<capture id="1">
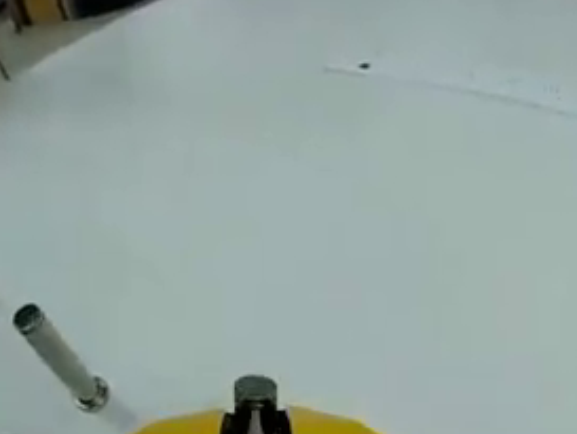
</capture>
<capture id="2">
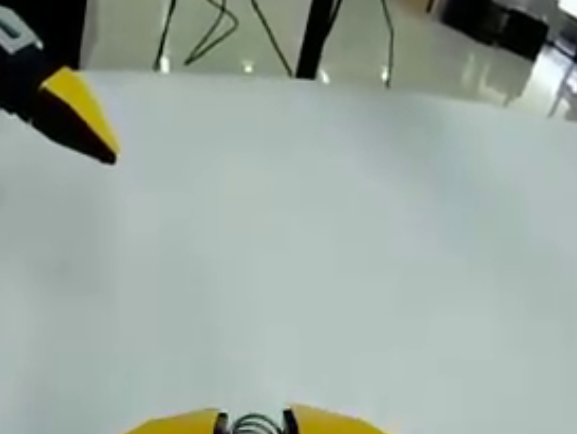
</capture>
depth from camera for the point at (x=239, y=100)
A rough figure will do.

Its depth is about 400 millimeters.

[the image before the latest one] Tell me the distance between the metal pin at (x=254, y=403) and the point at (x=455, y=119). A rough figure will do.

I'd say 282 millimeters.

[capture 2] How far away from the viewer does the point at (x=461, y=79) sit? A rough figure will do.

The camera is 3097 millimeters from the point at (x=461, y=79).

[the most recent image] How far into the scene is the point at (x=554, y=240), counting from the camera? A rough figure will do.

The depth is 341 millimeters.

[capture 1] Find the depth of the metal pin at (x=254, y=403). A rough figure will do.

The metal pin at (x=254, y=403) sits about 118 millimeters away.

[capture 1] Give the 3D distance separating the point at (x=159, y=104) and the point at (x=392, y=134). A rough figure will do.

They're about 216 millimeters apart.

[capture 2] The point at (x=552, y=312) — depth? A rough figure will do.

Roughly 272 millimeters.

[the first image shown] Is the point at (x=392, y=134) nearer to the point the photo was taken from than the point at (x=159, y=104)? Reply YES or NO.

YES

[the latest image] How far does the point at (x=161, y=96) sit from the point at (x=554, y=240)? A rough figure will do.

approx 370 millimeters

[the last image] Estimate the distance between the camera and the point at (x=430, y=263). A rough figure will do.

About 283 millimeters from the camera.

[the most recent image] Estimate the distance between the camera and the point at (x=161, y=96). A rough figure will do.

It's about 379 millimeters away.

